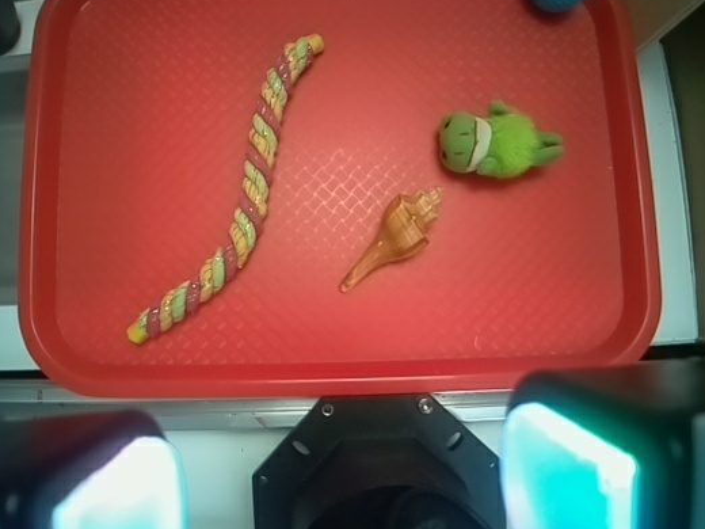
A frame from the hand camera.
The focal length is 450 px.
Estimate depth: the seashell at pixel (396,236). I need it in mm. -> 272 mm
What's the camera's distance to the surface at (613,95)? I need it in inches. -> 12.2 in
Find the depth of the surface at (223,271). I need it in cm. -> 27.4 cm
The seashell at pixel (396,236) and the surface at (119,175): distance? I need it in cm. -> 18.7 cm
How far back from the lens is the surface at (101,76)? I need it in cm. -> 29.9 cm
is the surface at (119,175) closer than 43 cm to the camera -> Yes
